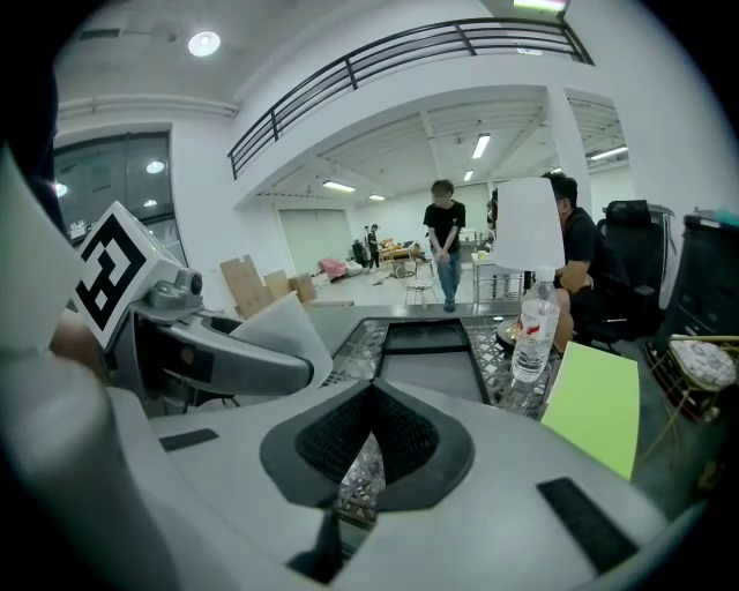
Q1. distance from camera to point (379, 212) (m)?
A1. 5.52 m

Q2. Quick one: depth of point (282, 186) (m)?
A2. 3.29 m

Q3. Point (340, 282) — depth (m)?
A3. 5.12 m

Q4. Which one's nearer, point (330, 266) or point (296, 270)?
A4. point (296, 270)

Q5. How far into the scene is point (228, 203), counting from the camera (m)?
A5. 2.79 m

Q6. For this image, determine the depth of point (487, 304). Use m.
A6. 1.79 m

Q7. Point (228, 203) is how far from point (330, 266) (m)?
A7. 3.11 m

